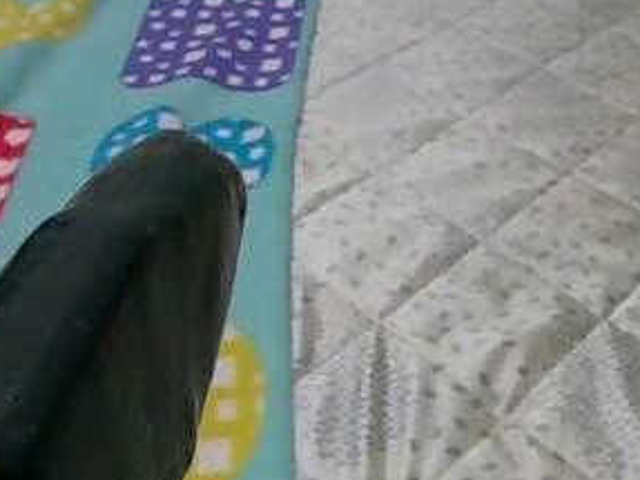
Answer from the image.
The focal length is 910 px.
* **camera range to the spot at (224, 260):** 3.7 in.
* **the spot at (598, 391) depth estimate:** 20.3 in.
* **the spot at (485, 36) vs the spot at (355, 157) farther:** The spot at (485, 36).
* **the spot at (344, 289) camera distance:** 22.6 in.
